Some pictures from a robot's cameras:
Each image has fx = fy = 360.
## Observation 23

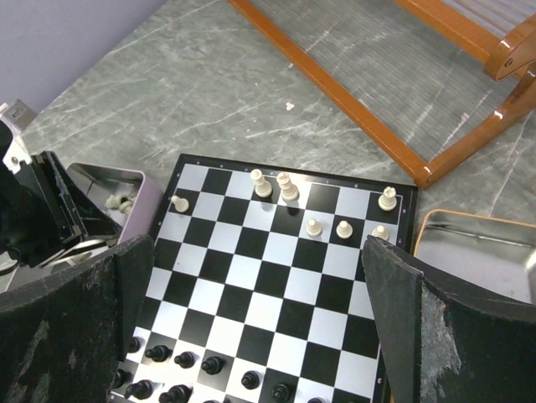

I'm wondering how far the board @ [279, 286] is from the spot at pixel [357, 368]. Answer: Roughly 10.2 cm.
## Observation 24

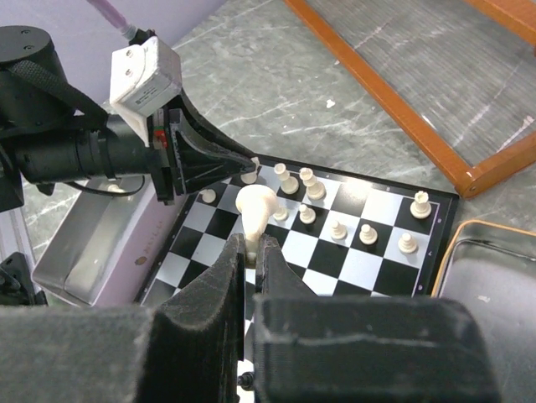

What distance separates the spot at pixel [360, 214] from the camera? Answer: Roughly 35.0 cm.
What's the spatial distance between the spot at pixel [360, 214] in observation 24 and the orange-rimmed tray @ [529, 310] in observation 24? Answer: Roughly 15.4 cm.
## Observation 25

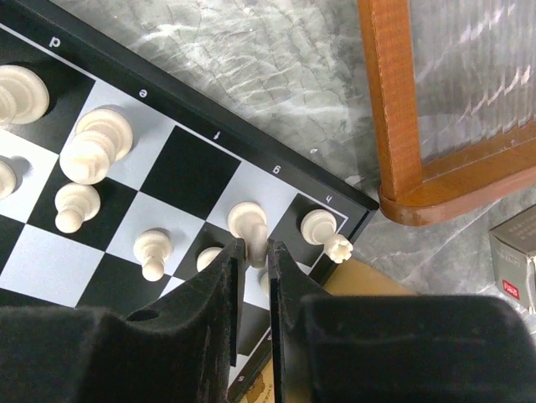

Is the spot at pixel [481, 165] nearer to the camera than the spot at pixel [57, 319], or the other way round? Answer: The spot at pixel [57, 319].
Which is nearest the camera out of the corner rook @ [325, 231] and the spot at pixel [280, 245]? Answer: The spot at pixel [280, 245].
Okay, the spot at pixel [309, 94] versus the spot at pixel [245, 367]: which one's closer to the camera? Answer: The spot at pixel [309, 94].
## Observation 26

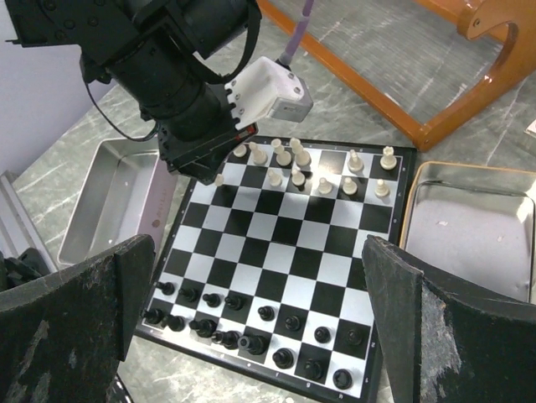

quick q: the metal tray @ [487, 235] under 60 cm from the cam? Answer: Yes.
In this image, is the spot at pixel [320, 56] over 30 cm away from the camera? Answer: Yes.
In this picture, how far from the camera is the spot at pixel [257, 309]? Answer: Roughly 39.1 cm.
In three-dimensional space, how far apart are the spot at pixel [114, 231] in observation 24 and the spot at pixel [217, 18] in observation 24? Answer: Roughly 39.4 cm.
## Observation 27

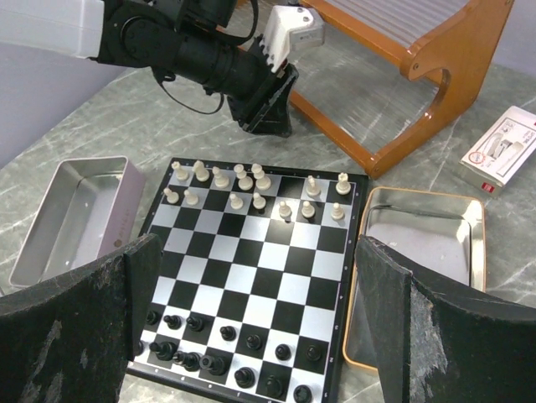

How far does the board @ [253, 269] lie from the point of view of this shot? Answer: Roughly 42.3 cm.
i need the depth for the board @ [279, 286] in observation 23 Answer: Roughly 36.2 cm.
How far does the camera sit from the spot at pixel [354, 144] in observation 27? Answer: Roughly 47.3 cm.
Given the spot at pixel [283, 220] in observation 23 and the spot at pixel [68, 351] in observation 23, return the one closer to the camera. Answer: The spot at pixel [68, 351] in observation 23.
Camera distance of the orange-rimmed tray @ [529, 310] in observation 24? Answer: Roughly 28.0 cm.
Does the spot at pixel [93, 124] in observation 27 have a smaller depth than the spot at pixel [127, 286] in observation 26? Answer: No.
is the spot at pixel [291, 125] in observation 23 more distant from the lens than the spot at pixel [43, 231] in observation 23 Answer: Yes.
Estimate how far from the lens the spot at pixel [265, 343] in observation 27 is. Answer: Roughly 38.0 cm.
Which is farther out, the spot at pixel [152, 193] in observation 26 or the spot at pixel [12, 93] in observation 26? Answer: The spot at pixel [12, 93] in observation 26.
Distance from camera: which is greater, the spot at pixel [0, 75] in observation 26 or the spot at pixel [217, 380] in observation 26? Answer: The spot at pixel [0, 75] in observation 26.
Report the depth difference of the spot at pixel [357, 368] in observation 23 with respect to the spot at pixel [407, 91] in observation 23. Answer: Roughly -11.9 cm.
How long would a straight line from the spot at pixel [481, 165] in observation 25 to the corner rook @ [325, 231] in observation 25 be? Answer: Roughly 9.1 cm.
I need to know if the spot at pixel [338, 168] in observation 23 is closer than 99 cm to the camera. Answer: Yes.
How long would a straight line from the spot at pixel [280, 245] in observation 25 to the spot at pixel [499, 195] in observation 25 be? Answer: Roughly 12.0 cm.
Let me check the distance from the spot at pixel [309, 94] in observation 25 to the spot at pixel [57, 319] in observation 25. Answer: Roughly 15.6 cm.
